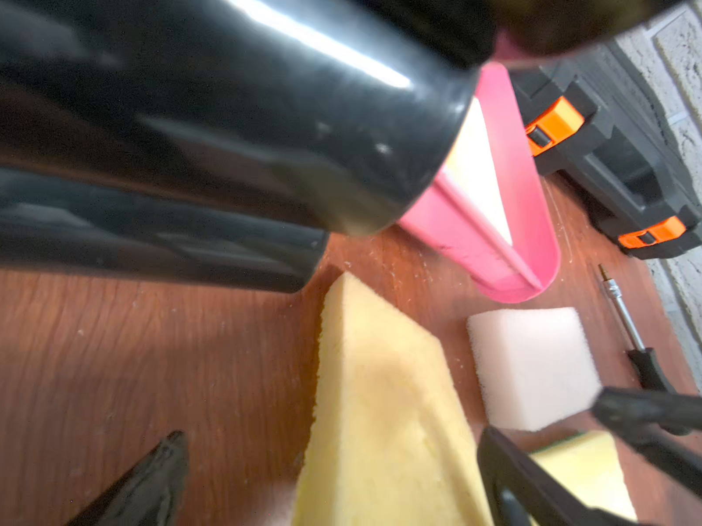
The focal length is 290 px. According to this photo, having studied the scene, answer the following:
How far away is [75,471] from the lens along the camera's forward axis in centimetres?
9.1

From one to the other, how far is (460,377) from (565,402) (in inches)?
3.00

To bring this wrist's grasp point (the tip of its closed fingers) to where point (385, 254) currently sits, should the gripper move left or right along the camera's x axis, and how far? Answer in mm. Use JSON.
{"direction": "right", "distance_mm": 26}

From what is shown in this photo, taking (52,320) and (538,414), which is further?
(538,414)

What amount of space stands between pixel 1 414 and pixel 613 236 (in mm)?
562

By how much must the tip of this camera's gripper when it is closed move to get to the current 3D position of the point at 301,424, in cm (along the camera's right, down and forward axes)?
(-1.8, 1.7, 3.9)

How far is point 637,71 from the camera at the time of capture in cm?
45.5

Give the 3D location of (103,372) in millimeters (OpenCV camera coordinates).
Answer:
(-91, 38, 103)

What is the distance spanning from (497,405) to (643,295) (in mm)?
388

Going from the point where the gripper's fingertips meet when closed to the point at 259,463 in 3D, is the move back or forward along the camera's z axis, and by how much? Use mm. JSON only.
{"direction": "forward", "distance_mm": 26}

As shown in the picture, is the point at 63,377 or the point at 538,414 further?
the point at 538,414

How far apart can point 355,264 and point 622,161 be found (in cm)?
35.9

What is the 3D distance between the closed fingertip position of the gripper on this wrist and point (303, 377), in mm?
50

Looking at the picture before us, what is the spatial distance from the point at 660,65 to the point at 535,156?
15.74 inches

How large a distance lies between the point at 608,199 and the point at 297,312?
0.39m

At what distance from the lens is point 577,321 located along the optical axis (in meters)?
0.24

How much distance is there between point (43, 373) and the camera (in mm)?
95

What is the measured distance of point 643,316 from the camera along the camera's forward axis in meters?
0.40

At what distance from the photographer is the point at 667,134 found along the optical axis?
0.43 meters

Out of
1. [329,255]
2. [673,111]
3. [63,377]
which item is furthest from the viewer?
[673,111]

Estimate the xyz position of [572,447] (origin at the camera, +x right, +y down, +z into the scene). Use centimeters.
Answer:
(14.9, 11.7, 20.4)

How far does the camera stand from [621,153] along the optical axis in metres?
0.34

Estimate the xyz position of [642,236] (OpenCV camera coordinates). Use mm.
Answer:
(358, -30, 385)

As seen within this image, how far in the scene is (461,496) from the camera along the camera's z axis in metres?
0.10

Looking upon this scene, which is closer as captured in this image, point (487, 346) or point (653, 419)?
point (653, 419)

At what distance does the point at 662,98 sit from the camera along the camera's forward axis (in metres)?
0.50

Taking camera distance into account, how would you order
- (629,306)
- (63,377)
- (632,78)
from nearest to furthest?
(63,377)
(629,306)
(632,78)
